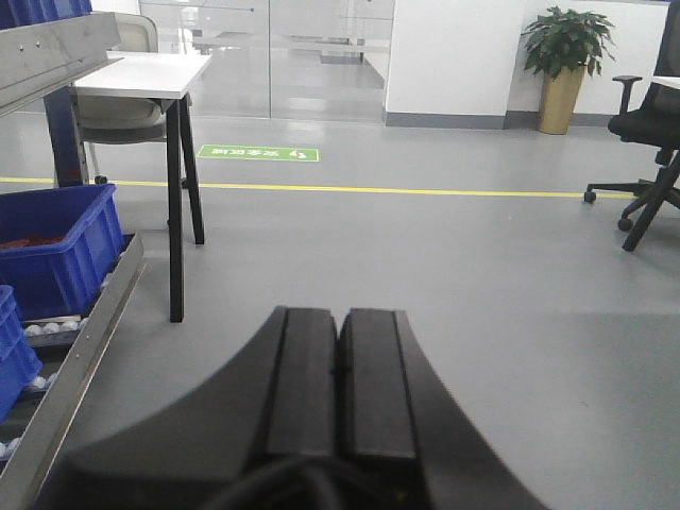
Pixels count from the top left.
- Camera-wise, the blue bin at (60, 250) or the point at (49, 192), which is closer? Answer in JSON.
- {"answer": "blue bin at (60, 250)"}
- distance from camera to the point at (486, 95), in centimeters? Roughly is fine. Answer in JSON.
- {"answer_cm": 411}
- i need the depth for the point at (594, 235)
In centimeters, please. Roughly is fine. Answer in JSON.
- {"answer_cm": 245}
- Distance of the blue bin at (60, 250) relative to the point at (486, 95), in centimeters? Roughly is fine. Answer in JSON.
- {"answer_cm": 370}
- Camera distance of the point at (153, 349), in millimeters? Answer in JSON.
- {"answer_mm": 1561}
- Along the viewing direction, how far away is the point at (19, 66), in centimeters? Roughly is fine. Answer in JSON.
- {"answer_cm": 81}
